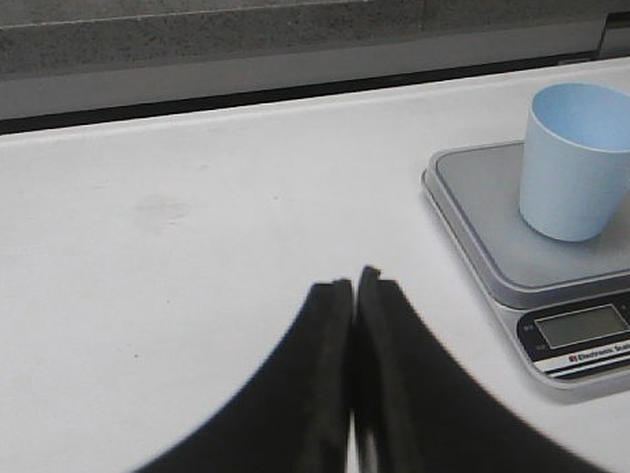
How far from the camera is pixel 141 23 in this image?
1.736ft

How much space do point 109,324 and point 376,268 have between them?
0.175 metres

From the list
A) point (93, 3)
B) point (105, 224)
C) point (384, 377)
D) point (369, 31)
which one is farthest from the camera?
point (369, 31)

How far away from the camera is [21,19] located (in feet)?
1.700

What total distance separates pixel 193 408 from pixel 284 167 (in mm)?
223

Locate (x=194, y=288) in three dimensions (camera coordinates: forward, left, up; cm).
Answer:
(44.8, 7.8, -3.4)

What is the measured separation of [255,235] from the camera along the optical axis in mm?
484

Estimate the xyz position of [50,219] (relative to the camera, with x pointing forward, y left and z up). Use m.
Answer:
(0.496, 0.190, 0.013)

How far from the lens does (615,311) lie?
408mm

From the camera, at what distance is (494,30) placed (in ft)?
2.072

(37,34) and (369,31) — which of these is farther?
(369,31)

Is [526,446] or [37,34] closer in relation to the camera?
[526,446]

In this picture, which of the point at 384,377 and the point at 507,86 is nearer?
the point at 384,377

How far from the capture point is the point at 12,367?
40.4 cm

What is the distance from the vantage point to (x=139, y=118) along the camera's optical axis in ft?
1.942

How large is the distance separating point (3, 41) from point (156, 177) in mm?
153

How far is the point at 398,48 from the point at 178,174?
242mm

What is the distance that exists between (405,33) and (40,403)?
41.4 centimetres

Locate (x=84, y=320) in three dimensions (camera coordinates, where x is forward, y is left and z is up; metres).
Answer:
(0.430, 0.142, -0.051)

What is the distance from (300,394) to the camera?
0.267ft

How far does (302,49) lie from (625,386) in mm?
379

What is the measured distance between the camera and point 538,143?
39.0 centimetres

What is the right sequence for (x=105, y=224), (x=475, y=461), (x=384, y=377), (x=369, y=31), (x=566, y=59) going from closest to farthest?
1. (x=475, y=461)
2. (x=384, y=377)
3. (x=105, y=224)
4. (x=369, y=31)
5. (x=566, y=59)
